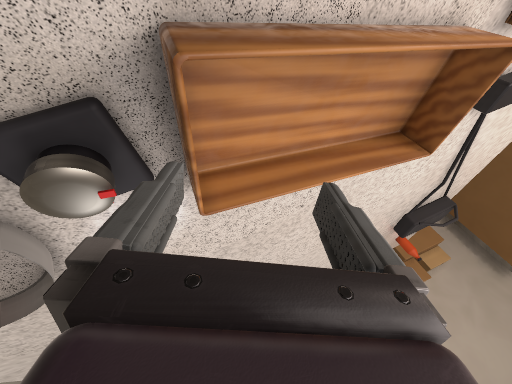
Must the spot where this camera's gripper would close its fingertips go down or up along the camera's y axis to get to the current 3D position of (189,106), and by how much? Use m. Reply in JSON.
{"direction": "up", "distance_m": 0.136}

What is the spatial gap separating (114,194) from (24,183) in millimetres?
92

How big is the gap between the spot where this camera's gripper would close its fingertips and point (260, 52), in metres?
0.160

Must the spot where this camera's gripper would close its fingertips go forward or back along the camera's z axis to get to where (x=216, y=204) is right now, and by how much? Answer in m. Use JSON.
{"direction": "forward", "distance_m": 0.248}

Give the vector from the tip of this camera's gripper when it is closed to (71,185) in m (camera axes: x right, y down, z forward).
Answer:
(-0.237, -0.007, 0.128)

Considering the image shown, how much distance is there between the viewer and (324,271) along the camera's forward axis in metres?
0.068

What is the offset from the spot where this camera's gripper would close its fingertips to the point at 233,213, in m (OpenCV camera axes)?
(-0.063, 0.064, 0.478)

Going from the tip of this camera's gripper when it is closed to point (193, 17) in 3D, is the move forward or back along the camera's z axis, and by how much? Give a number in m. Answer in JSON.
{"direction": "forward", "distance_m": 0.125}

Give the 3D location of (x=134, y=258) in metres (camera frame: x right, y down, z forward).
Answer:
(-0.034, 0.019, 0.061)

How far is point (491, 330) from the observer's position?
7.136 ft

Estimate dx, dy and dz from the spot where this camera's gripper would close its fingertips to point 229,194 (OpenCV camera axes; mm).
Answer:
(-49, 6, 267)

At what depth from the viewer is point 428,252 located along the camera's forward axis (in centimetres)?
254.7

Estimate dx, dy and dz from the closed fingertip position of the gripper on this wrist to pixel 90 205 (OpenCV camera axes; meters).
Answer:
(-0.238, 0.021, 0.161)

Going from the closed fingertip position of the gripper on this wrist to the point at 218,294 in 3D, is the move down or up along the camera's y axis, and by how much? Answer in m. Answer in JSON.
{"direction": "down", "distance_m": 0.028}

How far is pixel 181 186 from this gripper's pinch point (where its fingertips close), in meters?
0.048

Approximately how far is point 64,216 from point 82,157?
95mm

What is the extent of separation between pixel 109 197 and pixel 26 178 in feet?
0.288

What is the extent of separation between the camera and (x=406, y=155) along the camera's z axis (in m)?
0.560

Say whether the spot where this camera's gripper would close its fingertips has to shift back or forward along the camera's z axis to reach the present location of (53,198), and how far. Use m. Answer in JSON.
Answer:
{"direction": "forward", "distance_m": 0.131}

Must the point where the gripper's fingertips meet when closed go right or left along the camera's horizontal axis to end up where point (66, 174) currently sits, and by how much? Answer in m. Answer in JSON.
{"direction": "left", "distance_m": 0.235}
